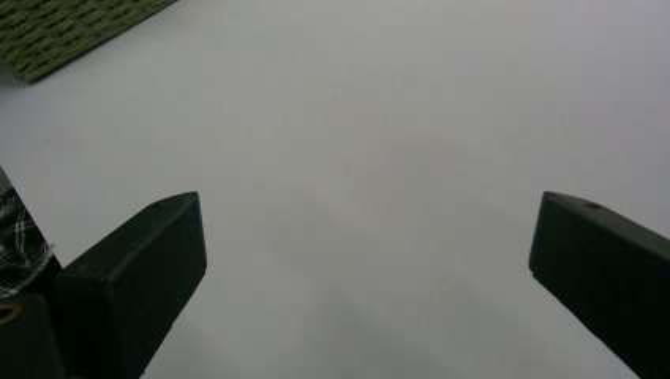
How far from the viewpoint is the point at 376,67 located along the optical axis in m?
0.289

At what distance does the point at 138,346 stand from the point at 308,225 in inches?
6.02

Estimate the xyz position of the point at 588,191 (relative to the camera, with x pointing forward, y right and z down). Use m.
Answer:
(0.202, 0.151, 0.002)

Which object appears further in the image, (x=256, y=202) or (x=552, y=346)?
(x=256, y=202)

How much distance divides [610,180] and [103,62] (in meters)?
0.439

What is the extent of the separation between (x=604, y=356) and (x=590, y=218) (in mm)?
126

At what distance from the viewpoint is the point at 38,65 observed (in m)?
0.332

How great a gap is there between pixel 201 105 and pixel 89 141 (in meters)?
0.097

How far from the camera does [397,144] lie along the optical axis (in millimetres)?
241

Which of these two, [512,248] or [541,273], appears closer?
[541,273]

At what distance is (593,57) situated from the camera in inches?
10.29

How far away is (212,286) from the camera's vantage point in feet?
0.660

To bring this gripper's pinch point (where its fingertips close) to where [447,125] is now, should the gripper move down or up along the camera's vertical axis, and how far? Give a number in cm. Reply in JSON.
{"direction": "up", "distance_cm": 5.2}

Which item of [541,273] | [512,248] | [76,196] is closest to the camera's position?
[541,273]

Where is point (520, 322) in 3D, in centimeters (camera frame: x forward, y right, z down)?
(16.9, 9.2, 6.6)

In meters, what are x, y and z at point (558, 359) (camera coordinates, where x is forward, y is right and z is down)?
(0.159, 0.104, 0.079)

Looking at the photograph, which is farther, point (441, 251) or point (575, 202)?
point (441, 251)

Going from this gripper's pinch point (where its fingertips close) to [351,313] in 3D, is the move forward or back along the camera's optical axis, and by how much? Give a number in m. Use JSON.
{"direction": "forward", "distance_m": 0.070}

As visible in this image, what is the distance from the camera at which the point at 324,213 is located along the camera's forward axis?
0.218 m

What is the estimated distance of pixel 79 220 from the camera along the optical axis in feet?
0.787

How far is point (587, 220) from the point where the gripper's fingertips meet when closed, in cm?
6.0

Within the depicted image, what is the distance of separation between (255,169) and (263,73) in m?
0.106

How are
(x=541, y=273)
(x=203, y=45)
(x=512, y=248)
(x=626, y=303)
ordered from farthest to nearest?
(x=203, y=45)
(x=512, y=248)
(x=541, y=273)
(x=626, y=303)

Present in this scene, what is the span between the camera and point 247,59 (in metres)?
0.318

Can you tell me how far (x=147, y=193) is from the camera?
24.6 cm

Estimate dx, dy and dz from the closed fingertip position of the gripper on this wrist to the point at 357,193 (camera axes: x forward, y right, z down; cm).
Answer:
(11.1, 0.6, -0.4)

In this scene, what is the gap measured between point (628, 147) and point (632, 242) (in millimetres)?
198
